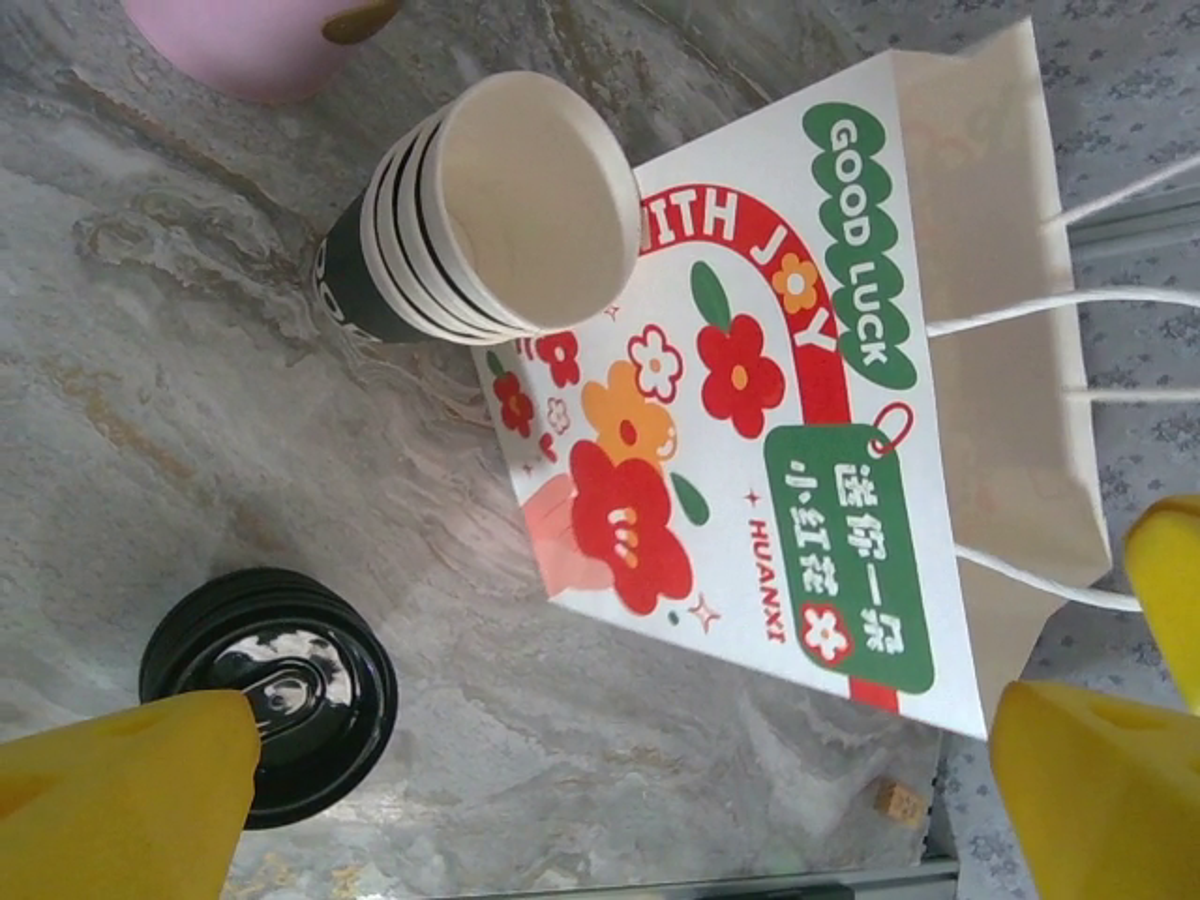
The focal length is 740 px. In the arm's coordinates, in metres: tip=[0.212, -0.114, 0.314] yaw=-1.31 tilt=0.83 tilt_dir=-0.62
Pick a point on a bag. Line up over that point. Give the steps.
Bag: pixel (750, 432)
Spot straight below the gripper: (179, 553)
Error right in the picture ≈ 0.159 m
Error up in the picture ≈ 0.050 m
Picture right, in the arm's axes = (cos(yaw), sin(yaw)) = (cos(-1.31), sin(-1.31)) = (0.258, -0.966)
Picture up, in the arm's axes = (-sin(yaw), cos(yaw)) = (0.966, 0.258)
Move = error right × picture right + error up × picture up = 0.159 × (0.258, -0.966) + 0.050 × (0.966, 0.258) = (0.089, -0.141) m
New position = tip + move = (0.212, -0.114) + (0.089, -0.141) = (0.301, -0.255) m
Length of the move = √(0.089² + (-0.141)²) = 0.167 m
Already lined up (within 0.02 m)? 0.167 ≥ 0.02, so no
